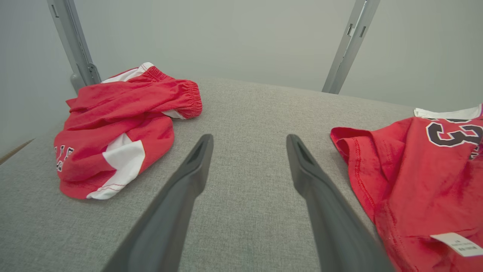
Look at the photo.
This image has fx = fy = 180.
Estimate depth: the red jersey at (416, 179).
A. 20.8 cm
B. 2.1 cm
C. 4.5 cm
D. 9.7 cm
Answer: A.
